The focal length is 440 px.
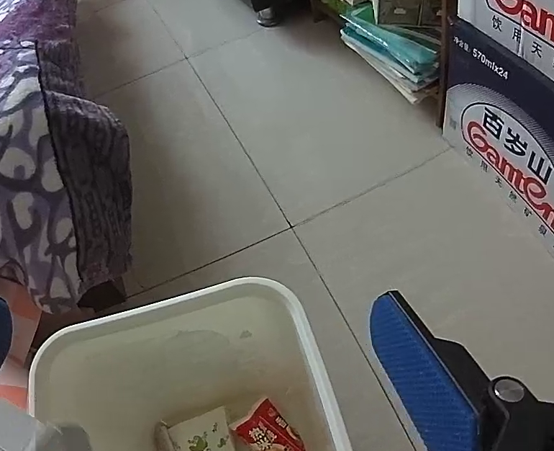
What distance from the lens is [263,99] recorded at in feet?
2.909

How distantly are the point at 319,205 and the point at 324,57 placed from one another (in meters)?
0.418

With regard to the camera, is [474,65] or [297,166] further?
[297,166]

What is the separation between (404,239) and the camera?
0.648 m

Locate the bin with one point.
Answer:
(265,378)

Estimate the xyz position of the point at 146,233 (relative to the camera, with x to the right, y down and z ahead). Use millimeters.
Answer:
(-219, 14, 727)

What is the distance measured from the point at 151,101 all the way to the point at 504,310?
0.827 metres

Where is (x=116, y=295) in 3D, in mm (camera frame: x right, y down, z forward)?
(-238, 110, 632)

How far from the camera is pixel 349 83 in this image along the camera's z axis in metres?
0.876

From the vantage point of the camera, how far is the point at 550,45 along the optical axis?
42.6 cm

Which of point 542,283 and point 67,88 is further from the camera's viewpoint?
point 542,283

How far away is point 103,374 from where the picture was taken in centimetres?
36.7

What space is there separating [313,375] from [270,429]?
211 mm

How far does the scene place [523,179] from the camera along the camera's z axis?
0.577 metres

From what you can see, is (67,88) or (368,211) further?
(368,211)

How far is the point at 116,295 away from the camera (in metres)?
0.632

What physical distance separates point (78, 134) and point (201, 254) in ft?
0.989

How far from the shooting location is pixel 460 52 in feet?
1.910
